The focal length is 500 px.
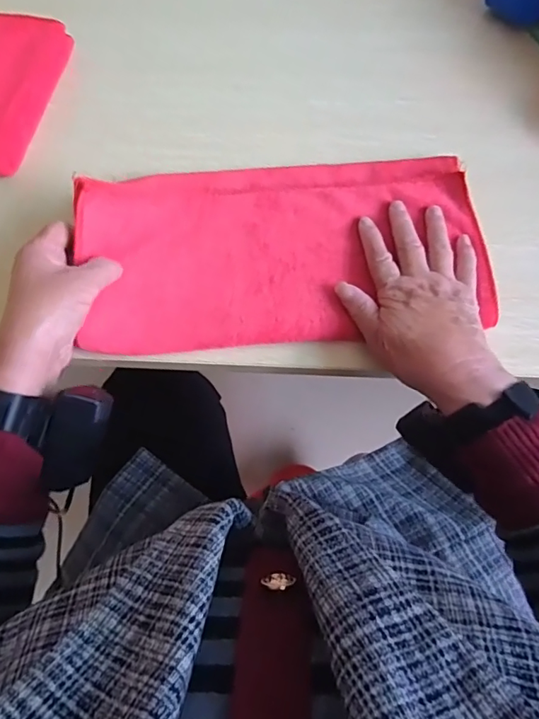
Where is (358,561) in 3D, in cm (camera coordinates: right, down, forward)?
(3.9, 8.8, 21.8)

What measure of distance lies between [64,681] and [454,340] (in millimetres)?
296

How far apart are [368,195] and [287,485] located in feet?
0.96

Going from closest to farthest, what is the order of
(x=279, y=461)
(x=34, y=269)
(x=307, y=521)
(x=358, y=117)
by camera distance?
(x=307, y=521), (x=34, y=269), (x=358, y=117), (x=279, y=461)

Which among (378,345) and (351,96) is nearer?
(378,345)

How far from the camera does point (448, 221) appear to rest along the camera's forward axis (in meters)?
0.43

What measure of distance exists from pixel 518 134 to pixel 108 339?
0.41m

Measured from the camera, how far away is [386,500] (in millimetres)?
512

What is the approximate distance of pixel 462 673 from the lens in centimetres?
17.6

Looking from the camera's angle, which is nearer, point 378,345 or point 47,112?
point 378,345

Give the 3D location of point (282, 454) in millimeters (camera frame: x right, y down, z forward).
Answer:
(31, 226, 1189)

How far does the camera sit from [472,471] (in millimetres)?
331

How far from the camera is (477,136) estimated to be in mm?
456

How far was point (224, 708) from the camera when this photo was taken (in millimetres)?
187

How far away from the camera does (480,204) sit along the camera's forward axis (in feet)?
1.44

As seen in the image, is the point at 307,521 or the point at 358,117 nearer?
the point at 307,521

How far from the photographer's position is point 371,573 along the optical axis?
0.21 meters

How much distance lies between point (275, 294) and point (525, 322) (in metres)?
0.21

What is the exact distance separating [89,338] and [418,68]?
1.327 feet

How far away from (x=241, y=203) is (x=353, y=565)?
0.32 meters

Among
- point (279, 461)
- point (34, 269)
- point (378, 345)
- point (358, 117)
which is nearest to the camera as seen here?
point (34, 269)

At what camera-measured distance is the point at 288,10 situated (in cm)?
51.9

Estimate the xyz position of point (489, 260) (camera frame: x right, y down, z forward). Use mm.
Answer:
(184, -82, 416)
